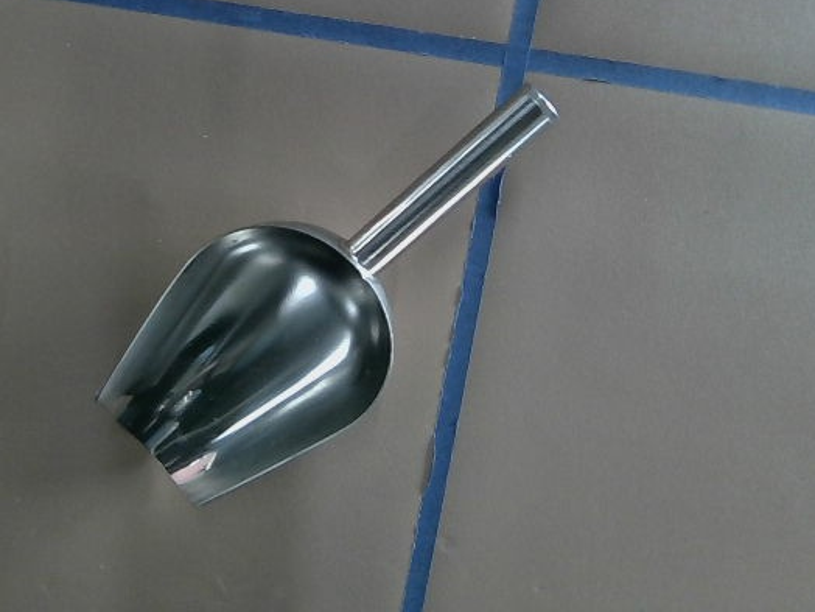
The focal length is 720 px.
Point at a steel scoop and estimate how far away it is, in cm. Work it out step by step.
Location: (260, 365)
Edges: (151, 452), (540, 92)
Size in the image = sqrt((540 - 151)**2 + (452 - 92)**2) = 530 px
Physical size ~ 23.6 cm
Depth = focal length * physical size / size in the image = 720 * 23.6 / 530 = 32.1 cm
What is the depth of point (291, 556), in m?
0.35
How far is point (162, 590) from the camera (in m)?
0.36
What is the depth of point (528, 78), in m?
0.32
